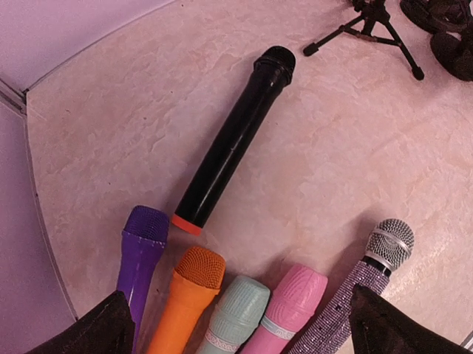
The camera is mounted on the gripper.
<question>The purple mic @ (146, 228): nearer than 34 centimetres to the end effector's fingertips? Answer yes or no.</question>
<answer>Yes</answer>
<question>fingertips to the black microphone @ (271, 75), forward component along the approach axis only? Measure in centimetres. A rough figure will do. Reply in plain English.</question>
<answer>Close to 24 centimetres.</answer>
<question>How far left/right must the TCP travel to sit in line with the black microphone @ (271, 75)? Measure in centimetres. A rough figure will do. Reply in plain English.</question>
<answer>4 centimetres to the right, more or less.</answer>
<question>Approach-axis distance from fingertips to the stand @ (373, 11), please. Measure in centimetres. A rough figure will do. Reply in plain English.</question>
<answer>About 28 centimetres, forward only.</answer>
<question>Give the vertical distance between the gripper's pointing direction and the black microphone @ (271, 75) in the hand-mounted camera view. Measure in centimetres. A rough figure will do. Reply in plain English.</question>
<answer>7 centimetres up relative to the gripper axis.</answer>
<question>In the image from the wrist camera, what shift lines the gripper up on the stand @ (373, 11)? Measure in centimetres. A rough figure will do. Reply in plain English.</question>
<answer>It needs 19 centimetres to the right and 17 centimetres up.</answer>
